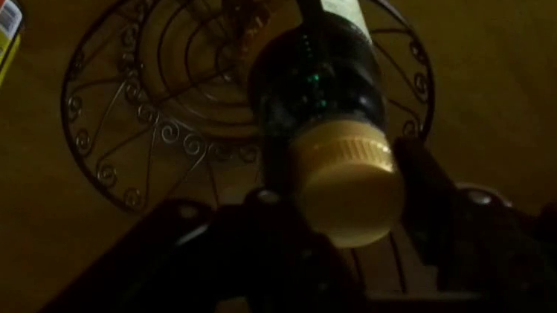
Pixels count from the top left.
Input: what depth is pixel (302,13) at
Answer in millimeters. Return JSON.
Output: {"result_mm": 209}
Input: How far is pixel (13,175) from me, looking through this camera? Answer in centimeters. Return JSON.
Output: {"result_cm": 61.0}
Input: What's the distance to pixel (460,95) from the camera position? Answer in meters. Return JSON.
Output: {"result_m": 0.600}
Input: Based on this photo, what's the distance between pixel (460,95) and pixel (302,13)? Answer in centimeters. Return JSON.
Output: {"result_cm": 43.4}
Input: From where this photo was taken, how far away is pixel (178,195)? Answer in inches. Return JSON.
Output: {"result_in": 24.5}
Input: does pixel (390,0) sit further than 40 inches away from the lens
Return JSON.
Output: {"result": false}
